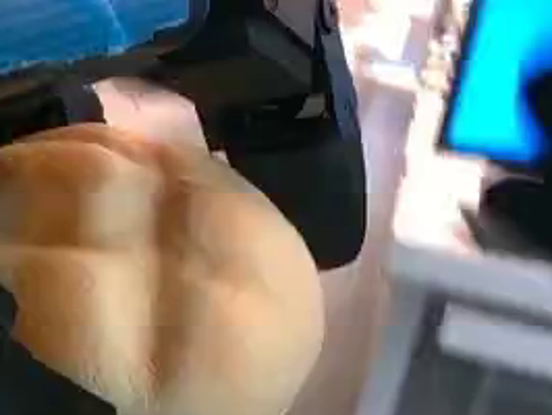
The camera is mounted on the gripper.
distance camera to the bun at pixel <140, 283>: 12.9 cm
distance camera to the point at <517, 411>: 121.9 cm
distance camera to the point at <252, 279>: 13.5 cm
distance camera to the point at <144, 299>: 12.9 cm
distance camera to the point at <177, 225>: 13.4 cm
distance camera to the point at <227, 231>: 13.5 cm
